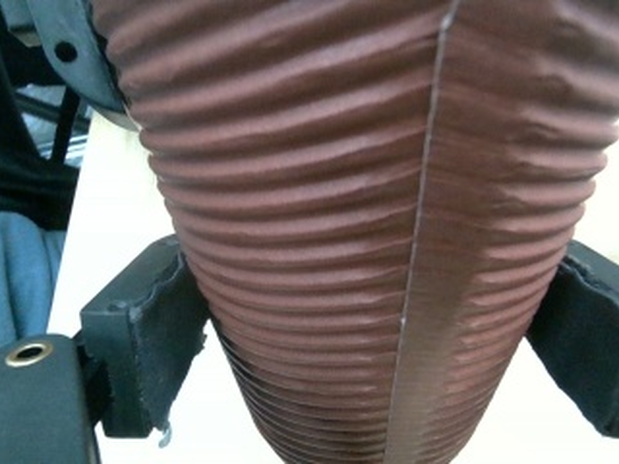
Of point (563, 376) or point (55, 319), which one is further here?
point (55, 319)

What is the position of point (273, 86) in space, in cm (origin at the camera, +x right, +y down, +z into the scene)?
(-0.3, -1.4, 4.1)

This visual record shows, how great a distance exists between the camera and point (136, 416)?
0.225ft

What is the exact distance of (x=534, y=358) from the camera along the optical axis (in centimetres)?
16.1

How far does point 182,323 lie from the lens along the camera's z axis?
0.079m

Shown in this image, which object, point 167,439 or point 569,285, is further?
point 167,439

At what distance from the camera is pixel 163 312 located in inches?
2.83

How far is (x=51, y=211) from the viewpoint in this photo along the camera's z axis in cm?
29.4

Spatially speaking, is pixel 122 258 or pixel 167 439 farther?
pixel 122 258

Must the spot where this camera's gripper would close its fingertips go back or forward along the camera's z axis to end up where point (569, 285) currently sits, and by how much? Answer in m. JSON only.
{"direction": "back", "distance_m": 0.037}

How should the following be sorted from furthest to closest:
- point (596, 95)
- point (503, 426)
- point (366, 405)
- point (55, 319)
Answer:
point (55, 319) > point (503, 426) > point (366, 405) > point (596, 95)

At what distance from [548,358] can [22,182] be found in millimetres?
310

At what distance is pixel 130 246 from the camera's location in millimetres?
221

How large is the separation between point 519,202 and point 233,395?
15.1 centimetres

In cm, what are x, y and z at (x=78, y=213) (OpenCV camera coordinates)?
(-12.9, -1.0, 24.0)

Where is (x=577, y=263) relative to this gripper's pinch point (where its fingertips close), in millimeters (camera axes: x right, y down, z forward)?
(37, 0, -36)

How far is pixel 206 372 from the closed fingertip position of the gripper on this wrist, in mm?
101

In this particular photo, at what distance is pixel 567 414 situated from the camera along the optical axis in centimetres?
14.8

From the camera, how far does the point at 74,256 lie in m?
0.223

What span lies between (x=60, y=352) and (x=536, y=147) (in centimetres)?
6.8

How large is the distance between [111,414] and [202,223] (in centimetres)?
3.7

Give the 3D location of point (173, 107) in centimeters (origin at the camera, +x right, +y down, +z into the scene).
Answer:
(-1.5, -1.4, 4.8)

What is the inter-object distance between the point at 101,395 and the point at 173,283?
20 millimetres

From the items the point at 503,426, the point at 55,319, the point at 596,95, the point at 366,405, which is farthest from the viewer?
the point at 55,319

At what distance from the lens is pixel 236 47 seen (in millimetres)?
40

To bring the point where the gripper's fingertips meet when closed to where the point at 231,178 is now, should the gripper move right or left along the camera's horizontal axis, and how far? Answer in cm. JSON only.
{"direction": "left", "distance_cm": 2.2}

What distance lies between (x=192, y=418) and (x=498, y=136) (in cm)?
16.4
